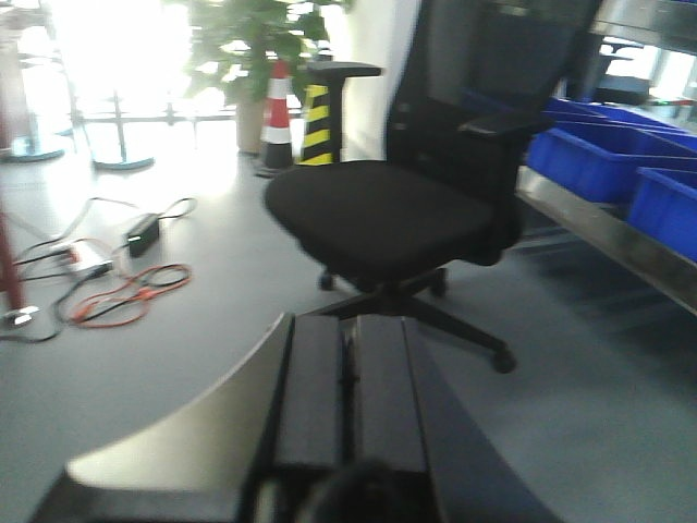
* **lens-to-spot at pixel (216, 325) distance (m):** 1.5
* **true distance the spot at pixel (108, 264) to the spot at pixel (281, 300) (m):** 0.6
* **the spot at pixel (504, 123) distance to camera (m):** 1.0
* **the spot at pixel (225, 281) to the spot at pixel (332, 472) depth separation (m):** 1.6
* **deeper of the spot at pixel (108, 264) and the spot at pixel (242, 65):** spot at pixel (242, 65)
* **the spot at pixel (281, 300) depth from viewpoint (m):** 1.6
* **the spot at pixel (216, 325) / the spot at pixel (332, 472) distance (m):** 1.5
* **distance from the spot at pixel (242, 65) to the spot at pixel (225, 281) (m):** 1.2
